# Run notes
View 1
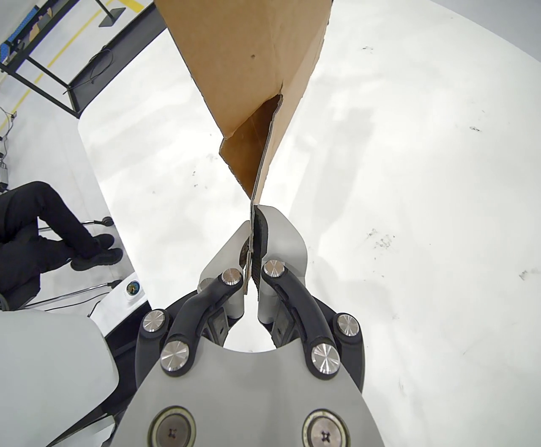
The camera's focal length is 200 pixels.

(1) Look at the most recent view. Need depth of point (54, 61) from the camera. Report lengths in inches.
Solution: 90.4 inches.
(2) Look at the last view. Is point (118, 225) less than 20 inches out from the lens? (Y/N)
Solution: Y.
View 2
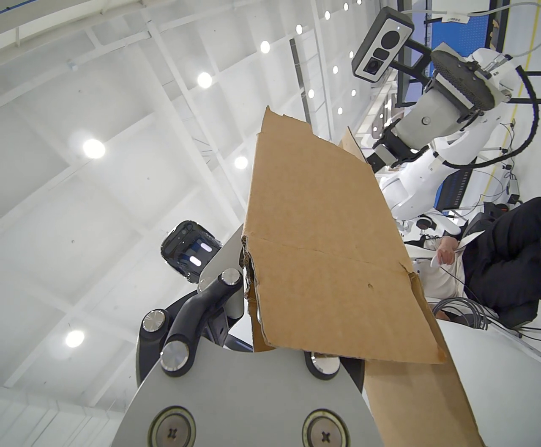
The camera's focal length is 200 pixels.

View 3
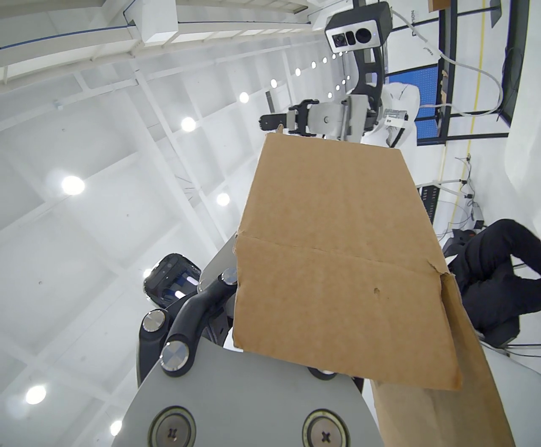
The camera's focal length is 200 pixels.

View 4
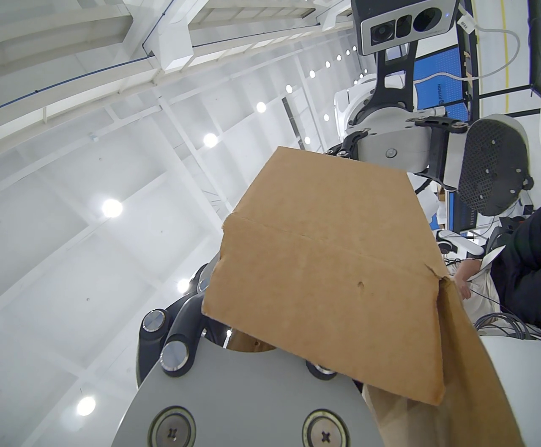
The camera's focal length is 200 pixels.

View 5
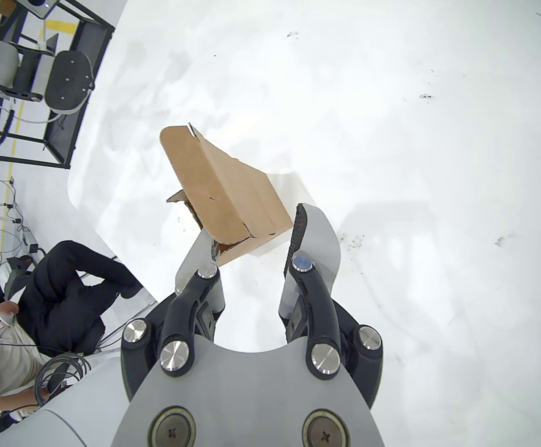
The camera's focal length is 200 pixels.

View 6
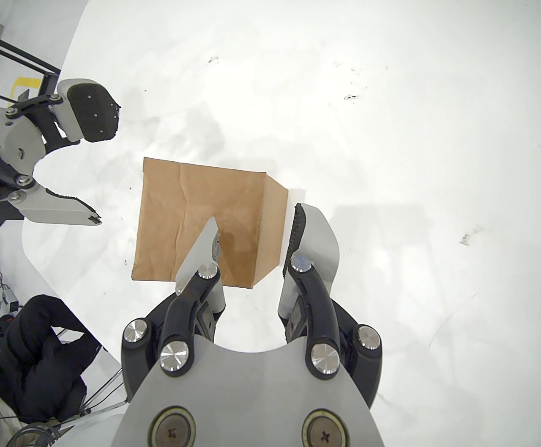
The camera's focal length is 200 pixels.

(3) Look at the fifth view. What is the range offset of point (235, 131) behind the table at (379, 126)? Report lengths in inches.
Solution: 3.0 inches.
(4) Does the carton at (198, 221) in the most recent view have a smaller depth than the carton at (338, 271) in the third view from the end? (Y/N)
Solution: N.
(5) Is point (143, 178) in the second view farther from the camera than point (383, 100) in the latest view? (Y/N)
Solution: Y.
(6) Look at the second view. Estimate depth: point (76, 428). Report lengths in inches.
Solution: 130.0 inches.
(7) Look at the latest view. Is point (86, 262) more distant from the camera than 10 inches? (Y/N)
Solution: Y.
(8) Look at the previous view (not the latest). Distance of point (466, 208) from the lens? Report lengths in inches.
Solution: 7.1 inches.
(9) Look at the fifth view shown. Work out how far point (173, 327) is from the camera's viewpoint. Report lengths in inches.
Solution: 2.6 inches.
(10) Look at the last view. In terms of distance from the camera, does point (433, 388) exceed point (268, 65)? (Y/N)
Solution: N.
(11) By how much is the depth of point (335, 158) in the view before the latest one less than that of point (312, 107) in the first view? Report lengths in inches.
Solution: 1.6 inches.
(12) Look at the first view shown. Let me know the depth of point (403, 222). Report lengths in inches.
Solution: 8.1 inches.
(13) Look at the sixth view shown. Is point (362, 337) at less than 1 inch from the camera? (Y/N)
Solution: N.
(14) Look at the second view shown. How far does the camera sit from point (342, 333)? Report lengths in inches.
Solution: 2.4 inches.
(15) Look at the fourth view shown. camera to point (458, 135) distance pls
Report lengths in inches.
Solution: 4.5 inches.
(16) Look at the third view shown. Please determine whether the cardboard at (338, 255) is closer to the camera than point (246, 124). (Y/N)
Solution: Y.
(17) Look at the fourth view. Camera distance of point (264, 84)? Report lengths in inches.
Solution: 193.5 inches.
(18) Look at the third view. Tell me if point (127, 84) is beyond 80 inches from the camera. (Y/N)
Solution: Y.
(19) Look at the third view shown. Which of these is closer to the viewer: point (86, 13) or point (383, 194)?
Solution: Point (383, 194).
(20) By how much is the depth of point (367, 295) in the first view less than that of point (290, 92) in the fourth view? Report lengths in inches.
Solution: 205.0 inches.
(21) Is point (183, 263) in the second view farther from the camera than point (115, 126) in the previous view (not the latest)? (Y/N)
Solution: Y.
